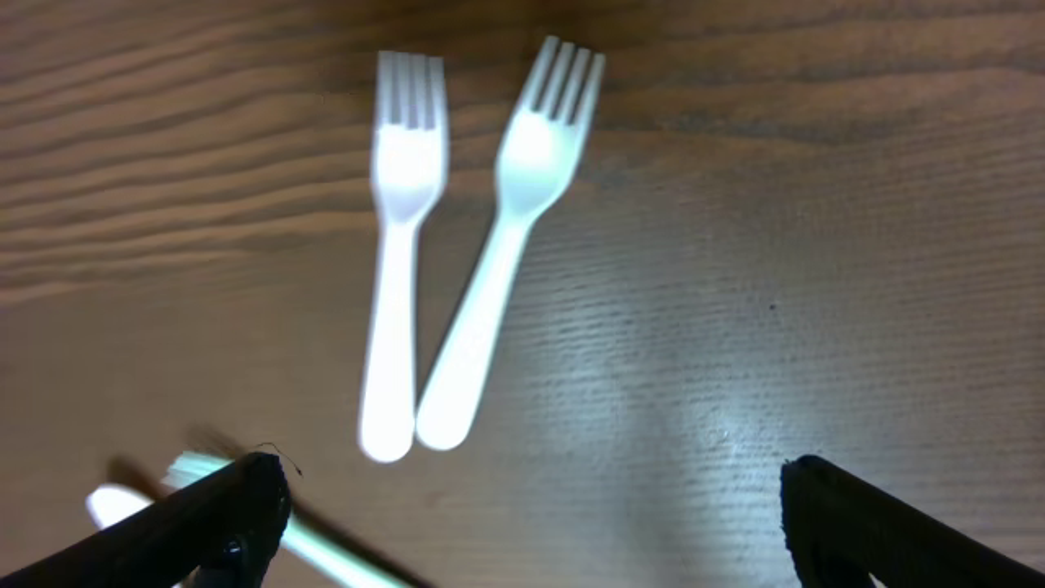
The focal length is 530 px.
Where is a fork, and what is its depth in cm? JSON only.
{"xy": [542, 144], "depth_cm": 18.3}
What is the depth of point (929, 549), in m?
0.061
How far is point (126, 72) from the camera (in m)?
0.194
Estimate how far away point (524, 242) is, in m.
0.196
